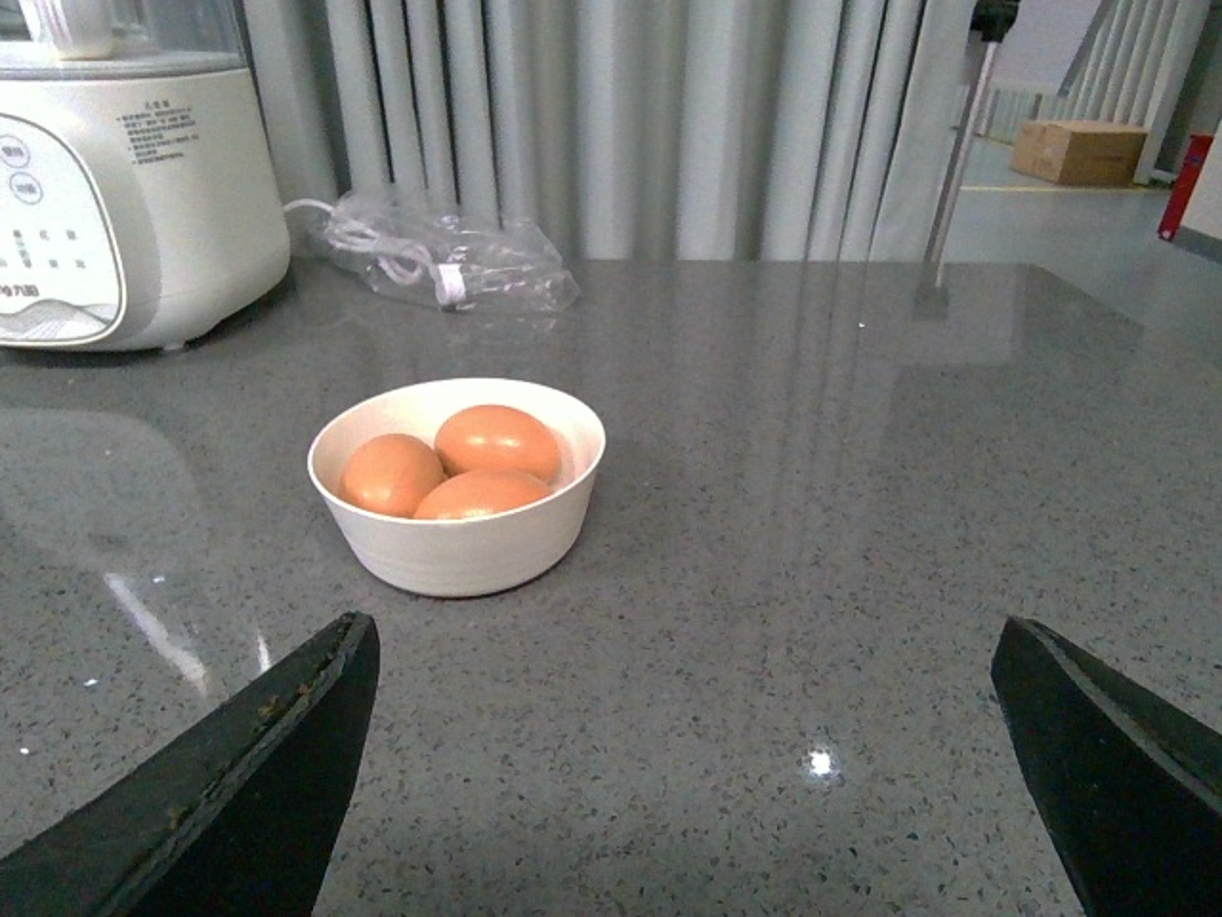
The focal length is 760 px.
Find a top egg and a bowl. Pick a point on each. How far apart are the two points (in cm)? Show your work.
Top egg: pixel (485, 438), depth ≈ 32.7 cm
Bowl: pixel (451, 558), depth ≈ 27.2 cm
Offset in the image plane ≈ 4.5 cm
Depth offset = 32.7 - 27.2 = 5.5 cm
Distance = √(offset in the image plane² + depth offset²) = √(4.5² + 5.5²) = 7.1 cm
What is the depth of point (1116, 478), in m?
0.379
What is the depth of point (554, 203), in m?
0.706
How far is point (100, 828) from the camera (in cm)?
6.2
